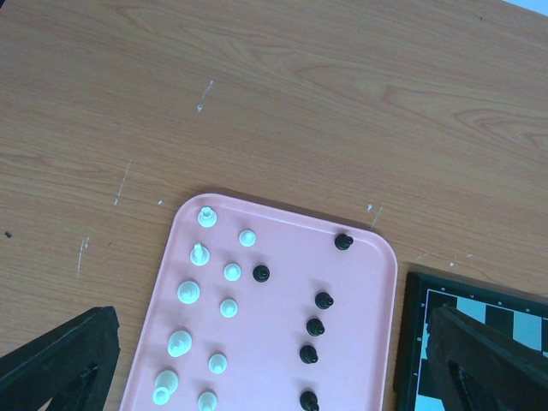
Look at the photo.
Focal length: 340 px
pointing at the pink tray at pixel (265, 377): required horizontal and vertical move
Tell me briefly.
Approximately 0 inches to the left and 7 inches down.
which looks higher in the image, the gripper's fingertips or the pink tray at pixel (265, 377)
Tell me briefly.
In the image, the gripper's fingertips appear higher than the pink tray at pixel (265, 377).
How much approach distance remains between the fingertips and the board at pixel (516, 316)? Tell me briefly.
Estimated 7 inches.
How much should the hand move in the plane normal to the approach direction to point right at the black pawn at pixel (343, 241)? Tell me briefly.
It's 3 inches to the right and 4 inches down.
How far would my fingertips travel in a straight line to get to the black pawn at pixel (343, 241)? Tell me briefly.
10 inches, roughly.
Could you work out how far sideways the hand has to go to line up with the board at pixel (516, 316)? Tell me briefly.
10 inches to the right, approximately.
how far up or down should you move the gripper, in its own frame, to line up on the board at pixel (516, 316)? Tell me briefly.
Move the gripper 7 inches down.
